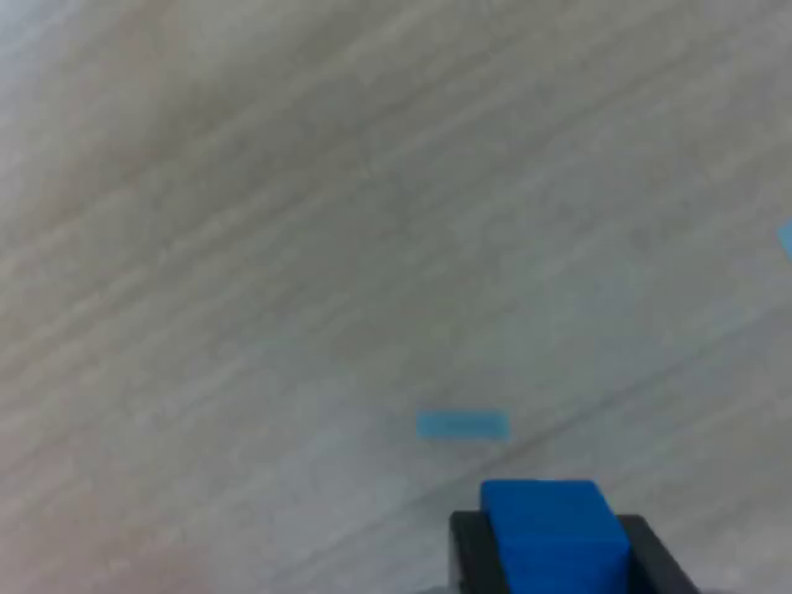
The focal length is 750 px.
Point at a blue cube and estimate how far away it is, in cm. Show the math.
Pixel: (562, 541)
Endpoints: (495, 537), (626, 537)
Size in the image = 626 − 495 = 131 px
Physical size ≈ 2.5 cm
Depth = focal length × physical size ÷ size in the image = 750 × 2.5 ÷ 131 = 14.3 cm
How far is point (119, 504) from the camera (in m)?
0.190
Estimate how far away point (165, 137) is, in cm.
16.7
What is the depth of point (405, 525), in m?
0.196
